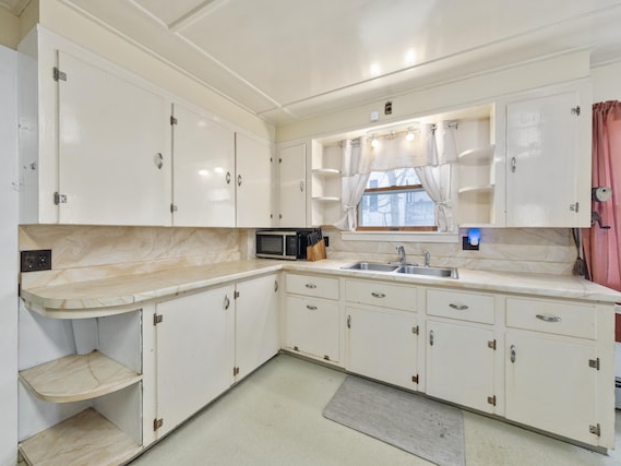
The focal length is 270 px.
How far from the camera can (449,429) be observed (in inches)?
70.3

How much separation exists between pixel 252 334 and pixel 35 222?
5.30 ft

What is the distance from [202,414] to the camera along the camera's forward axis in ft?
6.31

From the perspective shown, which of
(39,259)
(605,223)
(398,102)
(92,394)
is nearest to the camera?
(92,394)

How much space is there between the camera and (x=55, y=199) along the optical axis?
1429 mm

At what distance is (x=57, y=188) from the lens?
1435mm

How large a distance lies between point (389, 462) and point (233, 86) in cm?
293

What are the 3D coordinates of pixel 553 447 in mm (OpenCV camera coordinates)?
(1465, 1294, 1638)

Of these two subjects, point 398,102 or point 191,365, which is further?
point 398,102

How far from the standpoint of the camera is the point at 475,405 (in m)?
1.88

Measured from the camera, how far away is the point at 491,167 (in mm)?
2243

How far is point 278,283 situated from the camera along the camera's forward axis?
106 inches

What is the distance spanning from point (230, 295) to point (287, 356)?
1.08m

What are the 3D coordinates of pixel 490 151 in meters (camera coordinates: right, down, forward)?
(1.49, -0.68, 2.24)

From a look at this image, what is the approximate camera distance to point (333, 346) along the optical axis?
2443mm

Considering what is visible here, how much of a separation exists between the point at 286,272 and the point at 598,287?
2265 mm

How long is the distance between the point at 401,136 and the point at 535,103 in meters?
1.05

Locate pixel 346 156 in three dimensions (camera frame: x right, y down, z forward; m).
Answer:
(0.40, -0.84, 2.99)

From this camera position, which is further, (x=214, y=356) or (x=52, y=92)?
(x=214, y=356)

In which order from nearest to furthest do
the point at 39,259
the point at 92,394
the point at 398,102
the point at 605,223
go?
1. the point at 92,394
2. the point at 39,259
3. the point at 605,223
4. the point at 398,102

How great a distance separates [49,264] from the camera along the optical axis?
5.49 ft

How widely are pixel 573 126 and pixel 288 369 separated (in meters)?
2.93

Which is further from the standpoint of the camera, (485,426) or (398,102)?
(398,102)
